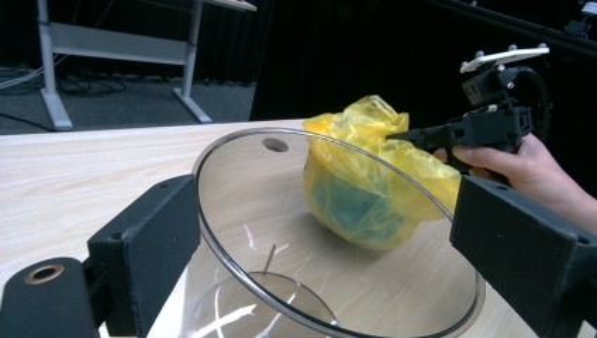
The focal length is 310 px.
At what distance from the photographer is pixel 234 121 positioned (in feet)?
6.781

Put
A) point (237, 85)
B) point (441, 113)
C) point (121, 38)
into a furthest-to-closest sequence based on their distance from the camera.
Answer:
point (237, 85), point (121, 38), point (441, 113)

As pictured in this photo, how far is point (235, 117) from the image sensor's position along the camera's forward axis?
2.127 metres

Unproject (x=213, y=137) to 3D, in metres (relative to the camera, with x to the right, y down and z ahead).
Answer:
(-0.142, -0.053, 0.509)

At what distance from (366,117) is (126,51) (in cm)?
180.2

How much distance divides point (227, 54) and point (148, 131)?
2.181 meters

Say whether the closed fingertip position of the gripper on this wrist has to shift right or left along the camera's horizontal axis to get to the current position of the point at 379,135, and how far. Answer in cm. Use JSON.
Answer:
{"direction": "right", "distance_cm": 7.8}

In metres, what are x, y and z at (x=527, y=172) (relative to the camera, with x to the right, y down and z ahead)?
(0.214, 0.003, 0.284)

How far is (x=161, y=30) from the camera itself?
80.50 inches

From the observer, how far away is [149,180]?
1.232 ft

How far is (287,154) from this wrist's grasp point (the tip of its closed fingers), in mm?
122

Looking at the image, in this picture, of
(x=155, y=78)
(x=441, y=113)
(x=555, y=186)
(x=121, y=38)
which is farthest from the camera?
(x=155, y=78)

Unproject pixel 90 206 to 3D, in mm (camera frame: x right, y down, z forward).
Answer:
(-216, 38, 315)

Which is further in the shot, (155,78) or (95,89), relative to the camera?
(155,78)

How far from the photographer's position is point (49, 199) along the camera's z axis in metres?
0.305

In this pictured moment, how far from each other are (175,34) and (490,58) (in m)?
2.262

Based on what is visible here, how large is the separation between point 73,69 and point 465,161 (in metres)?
2.313

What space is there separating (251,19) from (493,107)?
244.2cm

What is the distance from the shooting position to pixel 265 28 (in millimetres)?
2515

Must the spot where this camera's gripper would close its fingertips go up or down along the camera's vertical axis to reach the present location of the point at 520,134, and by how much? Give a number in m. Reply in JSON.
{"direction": "up", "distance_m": 0.040}

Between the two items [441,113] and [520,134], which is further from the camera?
[441,113]

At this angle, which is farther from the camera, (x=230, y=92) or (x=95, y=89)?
(x=230, y=92)

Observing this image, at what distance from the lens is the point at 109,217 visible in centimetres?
31.0

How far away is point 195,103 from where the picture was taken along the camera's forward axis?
2.013 m

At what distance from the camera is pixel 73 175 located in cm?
34.2

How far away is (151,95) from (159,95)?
55mm

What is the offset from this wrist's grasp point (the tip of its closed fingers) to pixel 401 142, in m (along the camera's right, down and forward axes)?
(0.096, -0.034, 0.198)
